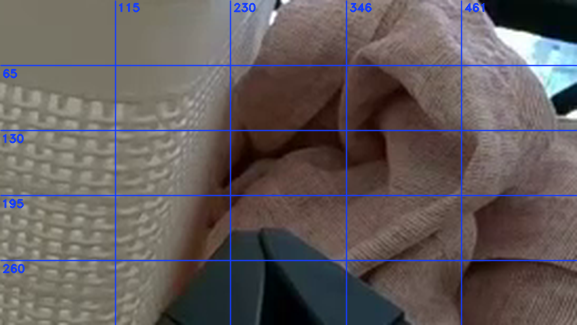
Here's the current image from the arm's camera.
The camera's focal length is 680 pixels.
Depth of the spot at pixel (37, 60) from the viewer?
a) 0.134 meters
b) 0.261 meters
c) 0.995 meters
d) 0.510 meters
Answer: a)
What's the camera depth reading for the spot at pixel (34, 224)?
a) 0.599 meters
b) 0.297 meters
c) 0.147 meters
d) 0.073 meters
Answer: c)
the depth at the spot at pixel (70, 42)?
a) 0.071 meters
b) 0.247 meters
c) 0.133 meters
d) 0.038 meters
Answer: c)
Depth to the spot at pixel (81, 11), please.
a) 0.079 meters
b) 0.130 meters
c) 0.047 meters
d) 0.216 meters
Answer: b)
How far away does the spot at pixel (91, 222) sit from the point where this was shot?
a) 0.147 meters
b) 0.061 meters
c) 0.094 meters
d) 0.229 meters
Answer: a)
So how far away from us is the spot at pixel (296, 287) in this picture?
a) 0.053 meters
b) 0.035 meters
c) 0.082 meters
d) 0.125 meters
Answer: c)
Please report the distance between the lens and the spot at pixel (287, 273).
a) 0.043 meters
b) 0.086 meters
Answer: b)
